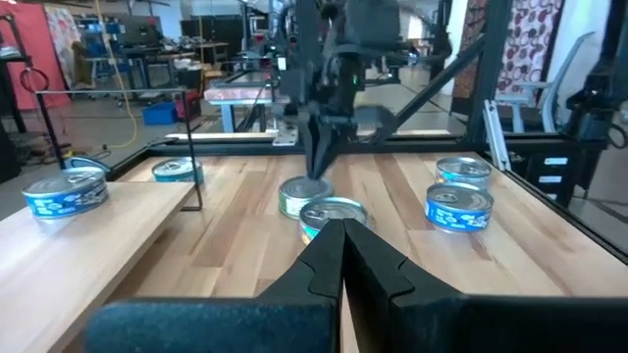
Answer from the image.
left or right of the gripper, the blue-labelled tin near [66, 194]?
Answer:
left
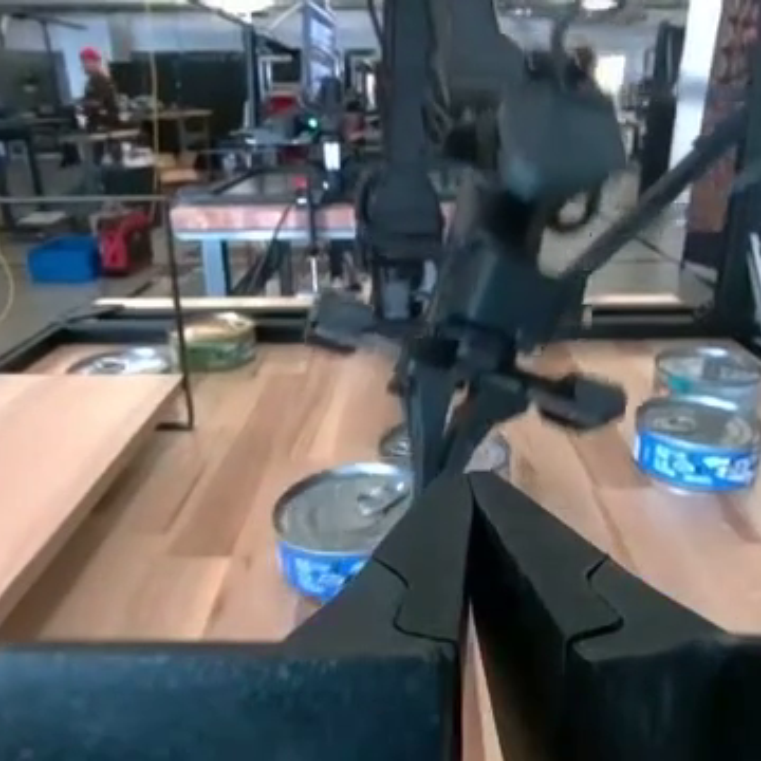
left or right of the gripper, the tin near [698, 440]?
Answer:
right
